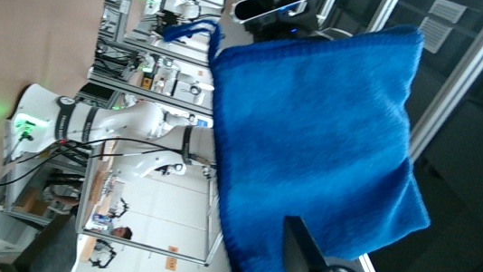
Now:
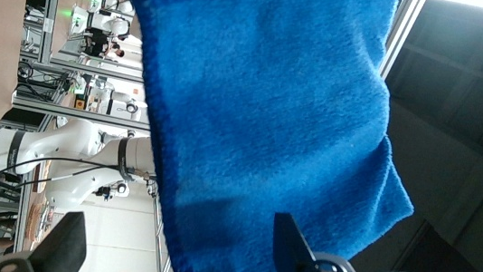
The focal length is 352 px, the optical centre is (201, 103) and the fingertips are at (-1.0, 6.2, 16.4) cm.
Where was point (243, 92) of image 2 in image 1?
[281, 122]
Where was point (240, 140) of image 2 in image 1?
[277, 157]
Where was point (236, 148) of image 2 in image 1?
[273, 163]
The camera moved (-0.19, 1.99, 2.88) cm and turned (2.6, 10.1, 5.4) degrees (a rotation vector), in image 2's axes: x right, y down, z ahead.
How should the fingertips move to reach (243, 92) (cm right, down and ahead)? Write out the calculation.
Same point in image 1: (281, 122)
Lens distortion: small
With the camera's turn undone = (281, 122) rotated by (-2.6, -10.1, -5.4) degrees = (220, 133)
Shift in y = 133 − 92 = 41 px
Pixels from centre = 133 − 103 = 30 px
Depth = (focal length × move down − pixels from centre × move ahead) / shift = (352 × 1.99 − 30 × 2.88) / 41 = (700.48 − 86.4) / 41 = 614.08 / 41 = 15.0 cm
Right of the camera = (x − centre x) × depth / focal length = (243 − 201) × 15.0 / 352 = 1.8 cm
Down from the camera = (y − centre y) × depth / focal length = (92 − 103) × 15.0 / 352 = -0.5 cm
Offset = (right, down, depth) − fingertips = (1.8, -0.5, 15.0) − (-1.0, 6.2, 16.4) = (2.8, -6.7, -1.4) cm
Between the fingers? no
